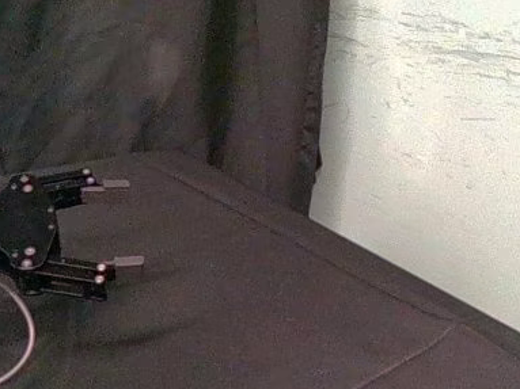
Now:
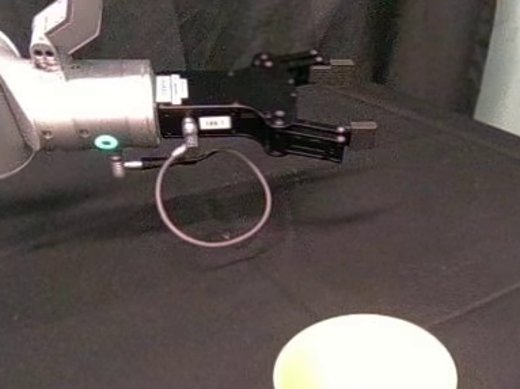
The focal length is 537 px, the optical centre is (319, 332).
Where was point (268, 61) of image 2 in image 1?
[27, 185]
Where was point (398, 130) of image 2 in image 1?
[217, 224]
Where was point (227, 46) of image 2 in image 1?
[43, 124]
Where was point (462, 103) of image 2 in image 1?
[298, 183]
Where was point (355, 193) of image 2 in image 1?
[153, 305]
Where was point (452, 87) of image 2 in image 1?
[288, 167]
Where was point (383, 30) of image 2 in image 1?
[216, 110]
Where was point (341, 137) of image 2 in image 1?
[100, 277]
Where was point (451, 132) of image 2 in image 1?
[269, 227]
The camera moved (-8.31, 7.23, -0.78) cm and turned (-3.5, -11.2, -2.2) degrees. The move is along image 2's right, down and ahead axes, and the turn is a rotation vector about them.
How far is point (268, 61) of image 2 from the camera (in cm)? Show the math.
Same point in image 1: (27, 185)
Lens distortion: small
Corrected for the turn = (27, 185) rotated by (3.5, 11.2, 2.2) degrees = (153, 154)
Disparity in x = 153 - 268 = -115 px
Pixels from centre = 153 - 319 = -166 px
Depth = (focal length * move right - pixels from centre * move ahead) / disparity = (537 * (-8.31) - (-166) * (-0.78)) / (-115) = (-4462.47 - 129.48) / (-115) = -4591.95 / (-115) = 39.9 cm
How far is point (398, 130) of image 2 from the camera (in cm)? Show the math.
Same point in image 1: (217, 224)
Lens distortion: small
Corrected for the turn = (217, 224) rotated by (3.5, 11.2, 2.2) degrees = (327, 190)
Disparity in x = 327 - 398 = -71 px
Pixels from centre = 327 - 319 = 8 px
Depth = (focal length * move right - pixels from centre * move ahead) / disparity = (537 * (-8.31) - 8 * (-0.78)) / (-71) = (-4462.47 - (-6.24)) / (-71) = -4456.23 / (-71) = 62.8 cm
